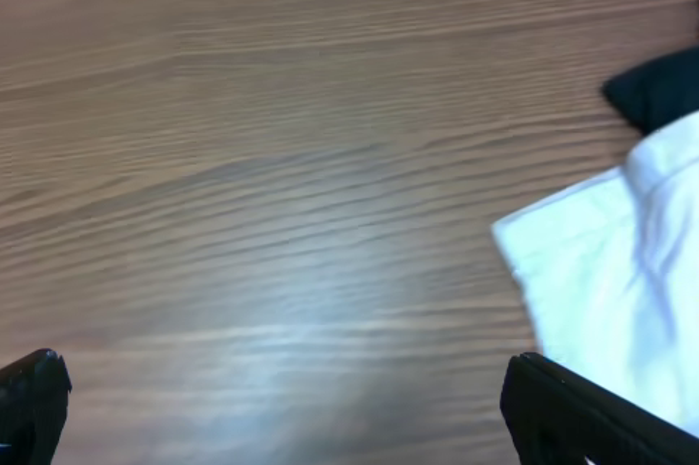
Question: Compute the distance along the gripper's forward axis from the finger tips to the dark garment at pixel (x=673, y=84). Answer in centimetres. Roughly is fine.
Answer: Around 25 cm

Question: Would you say the dark garment at pixel (x=673, y=84) is left or right of the gripper?
Answer: Right

Question: If I'm looking through this camera, how far away is the pale beige shorts at pixel (x=650, y=279)? Answer in centimetres. Roughly is fine.
Answer: Around 29 cm

